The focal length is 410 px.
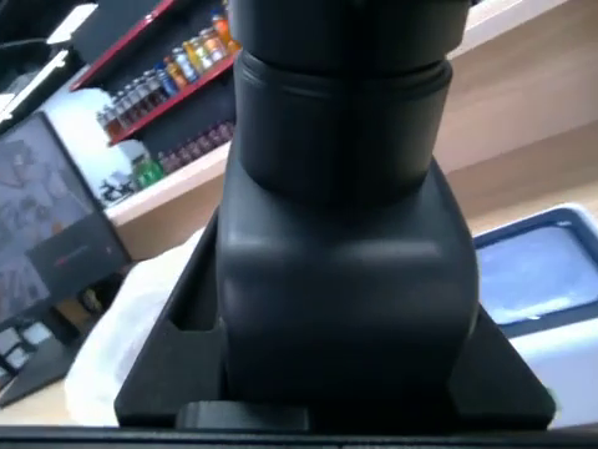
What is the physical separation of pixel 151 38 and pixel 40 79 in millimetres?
3264

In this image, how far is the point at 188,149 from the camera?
85.46 inches

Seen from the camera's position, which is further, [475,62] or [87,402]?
[475,62]

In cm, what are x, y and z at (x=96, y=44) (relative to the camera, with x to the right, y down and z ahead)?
(-110.3, -98.1, 218.2)

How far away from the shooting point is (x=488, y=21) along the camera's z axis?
36.1 centimetres

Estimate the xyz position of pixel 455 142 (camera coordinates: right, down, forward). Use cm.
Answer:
(20.0, -10.5, 53.6)

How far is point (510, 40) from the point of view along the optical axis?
0.45 metres

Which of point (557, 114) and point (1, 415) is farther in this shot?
point (1, 415)

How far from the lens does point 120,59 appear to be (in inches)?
83.80

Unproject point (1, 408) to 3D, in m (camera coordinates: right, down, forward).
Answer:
(-0.519, 0.321, 0.692)

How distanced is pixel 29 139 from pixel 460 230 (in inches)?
28.99

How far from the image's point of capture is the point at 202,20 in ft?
6.41

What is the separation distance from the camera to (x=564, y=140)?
18.75 inches

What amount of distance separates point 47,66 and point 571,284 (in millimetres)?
5359

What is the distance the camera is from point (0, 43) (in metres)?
3.94

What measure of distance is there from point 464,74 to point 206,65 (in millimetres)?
1740

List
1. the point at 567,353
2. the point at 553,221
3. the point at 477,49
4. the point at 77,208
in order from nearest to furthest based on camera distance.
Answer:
the point at 567,353, the point at 553,221, the point at 477,49, the point at 77,208

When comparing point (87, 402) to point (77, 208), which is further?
point (77, 208)

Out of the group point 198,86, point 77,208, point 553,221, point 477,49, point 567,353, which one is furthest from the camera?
point 198,86

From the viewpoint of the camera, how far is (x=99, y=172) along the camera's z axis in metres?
4.60

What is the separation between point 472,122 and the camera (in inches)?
20.32

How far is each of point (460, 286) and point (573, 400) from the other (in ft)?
0.71

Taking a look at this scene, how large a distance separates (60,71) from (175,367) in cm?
536.7
